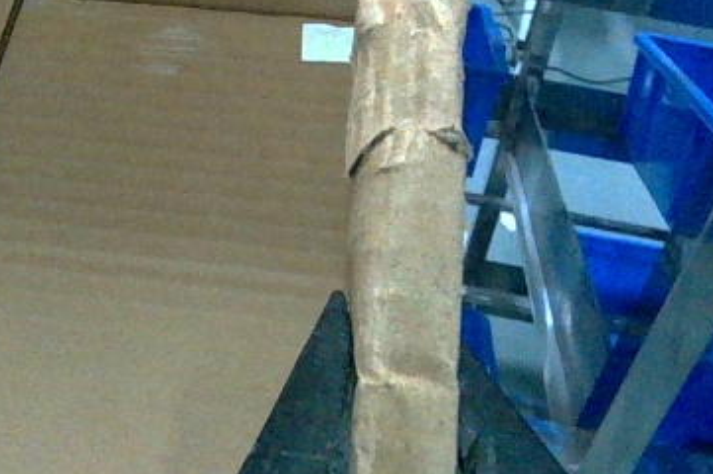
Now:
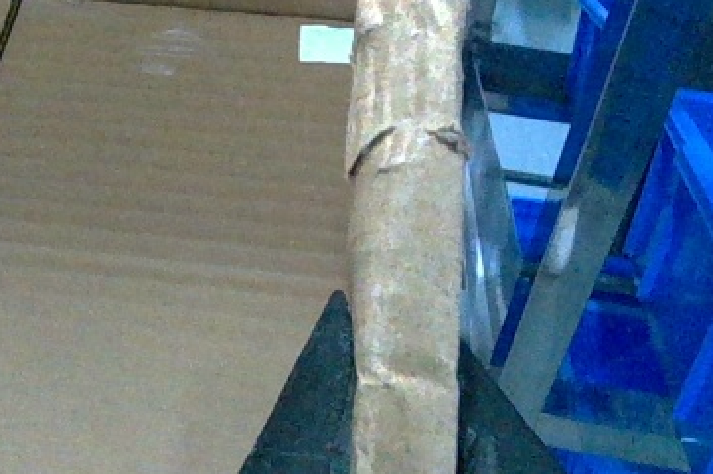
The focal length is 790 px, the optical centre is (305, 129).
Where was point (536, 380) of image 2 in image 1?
[628, 444]
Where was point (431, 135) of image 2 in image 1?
moved
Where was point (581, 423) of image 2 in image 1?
out of view
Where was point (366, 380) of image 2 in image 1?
on the gripper
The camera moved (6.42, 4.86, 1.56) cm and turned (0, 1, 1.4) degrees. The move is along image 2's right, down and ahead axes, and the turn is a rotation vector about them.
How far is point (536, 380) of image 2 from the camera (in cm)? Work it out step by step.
Match in image 1: (628, 444)
Lens distortion: small
Without the rotation = (628, 444) rotated by (0, -1, -1.4) degrees = (620, 434)
Parallax in x = 620 − 536 = 84 px
Pixels from centre = 620 − 305 = 315 px
Depth = (focal length × move right − pixels from centre × move ahead) ÷ parallax = (790 × 6.42 − 315 × 1.56) ÷ 84 = (5071.8 − 491.4) ÷ 84 = 4580.4 ÷ 84 = 54.5 cm
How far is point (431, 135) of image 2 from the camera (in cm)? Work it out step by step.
Match in image 1: it moved, so can't triangulate
Depth by eye ≈ 7.9 cm
